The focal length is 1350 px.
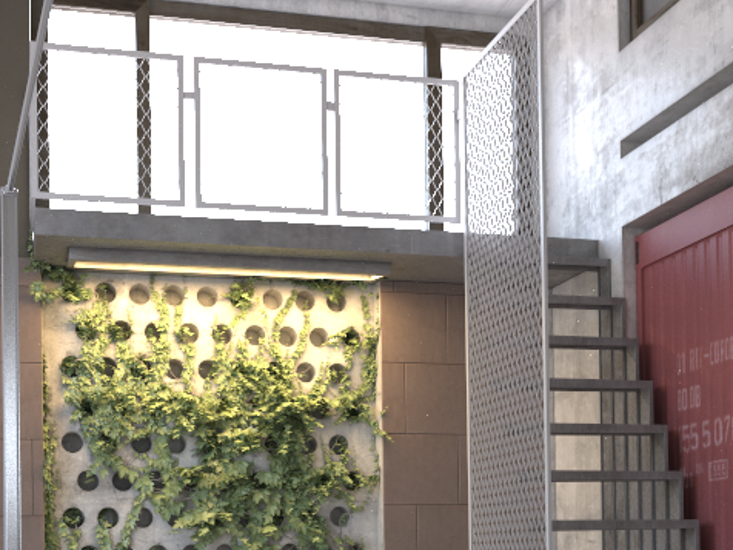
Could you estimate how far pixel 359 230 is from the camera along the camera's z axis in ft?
29.0

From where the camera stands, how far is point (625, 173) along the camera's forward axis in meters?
8.92

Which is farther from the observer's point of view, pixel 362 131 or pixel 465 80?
pixel 362 131

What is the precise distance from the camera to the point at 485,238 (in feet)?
27.9

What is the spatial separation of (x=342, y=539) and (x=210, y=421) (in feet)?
4.03

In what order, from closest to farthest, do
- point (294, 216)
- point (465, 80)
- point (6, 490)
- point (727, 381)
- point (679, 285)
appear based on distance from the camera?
point (6, 490), point (727, 381), point (679, 285), point (465, 80), point (294, 216)

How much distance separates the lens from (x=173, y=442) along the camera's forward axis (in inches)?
372

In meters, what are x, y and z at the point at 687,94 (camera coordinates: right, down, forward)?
(1.88, -1.03, 8.19)

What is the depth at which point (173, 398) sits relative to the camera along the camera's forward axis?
928 cm

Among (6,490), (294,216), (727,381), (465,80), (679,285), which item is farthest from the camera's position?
(294,216)

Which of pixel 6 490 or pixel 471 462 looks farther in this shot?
pixel 471 462

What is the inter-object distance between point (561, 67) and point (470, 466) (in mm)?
3176

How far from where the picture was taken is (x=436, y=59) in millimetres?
10312

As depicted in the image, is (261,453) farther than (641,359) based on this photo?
Yes

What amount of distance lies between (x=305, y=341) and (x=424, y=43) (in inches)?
94.0

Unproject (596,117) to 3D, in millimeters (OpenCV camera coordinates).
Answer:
(1557, -1037, 9433)

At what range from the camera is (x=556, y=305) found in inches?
350

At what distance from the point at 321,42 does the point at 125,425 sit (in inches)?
122

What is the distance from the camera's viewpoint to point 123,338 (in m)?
9.29

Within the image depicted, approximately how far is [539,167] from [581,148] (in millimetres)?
2080

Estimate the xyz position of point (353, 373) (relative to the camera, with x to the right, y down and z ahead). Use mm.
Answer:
(-94, 697, 9677)

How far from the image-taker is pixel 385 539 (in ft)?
30.5

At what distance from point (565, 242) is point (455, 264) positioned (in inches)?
29.7
